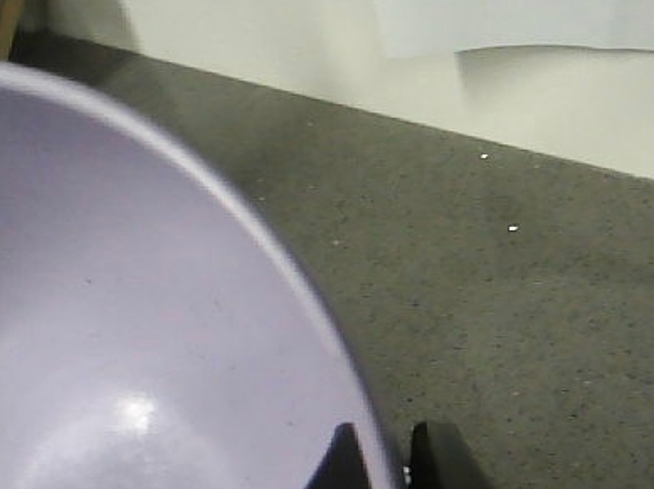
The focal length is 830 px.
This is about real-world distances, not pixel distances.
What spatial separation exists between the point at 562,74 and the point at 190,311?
0.490 meters

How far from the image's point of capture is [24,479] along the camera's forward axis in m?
0.162

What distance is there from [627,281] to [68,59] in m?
0.698

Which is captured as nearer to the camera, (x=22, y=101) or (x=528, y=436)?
(x=22, y=101)

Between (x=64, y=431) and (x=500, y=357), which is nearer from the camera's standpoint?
(x=64, y=431)

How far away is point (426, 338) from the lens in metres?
0.540

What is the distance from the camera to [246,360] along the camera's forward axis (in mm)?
144

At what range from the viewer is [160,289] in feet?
0.483

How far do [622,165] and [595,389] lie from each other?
0.197 meters

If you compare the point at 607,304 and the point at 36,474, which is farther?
the point at 607,304

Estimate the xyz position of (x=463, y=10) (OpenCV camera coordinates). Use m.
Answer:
(0.090, -0.153, 0.547)

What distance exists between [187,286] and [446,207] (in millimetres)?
497

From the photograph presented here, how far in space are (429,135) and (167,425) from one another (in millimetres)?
566

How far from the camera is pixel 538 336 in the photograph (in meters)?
0.515

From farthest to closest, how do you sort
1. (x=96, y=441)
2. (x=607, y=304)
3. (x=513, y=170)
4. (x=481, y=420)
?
1. (x=513, y=170)
2. (x=607, y=304)
3. (x=481, y=420)
4. (x=96, y=441)

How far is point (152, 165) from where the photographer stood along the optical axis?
0.421ft

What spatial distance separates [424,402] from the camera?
0.504 m

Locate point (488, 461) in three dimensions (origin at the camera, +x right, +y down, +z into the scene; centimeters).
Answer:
(9.2, 12.3, 46.2)

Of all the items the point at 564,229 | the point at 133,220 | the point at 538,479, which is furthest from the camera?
the point at 564,229

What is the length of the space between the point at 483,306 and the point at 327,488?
0.463 meters

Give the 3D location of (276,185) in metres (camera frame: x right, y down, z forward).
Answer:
(-0.041, -0.049, 0.703)

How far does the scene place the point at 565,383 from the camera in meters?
0.484

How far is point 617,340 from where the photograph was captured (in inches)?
19.55
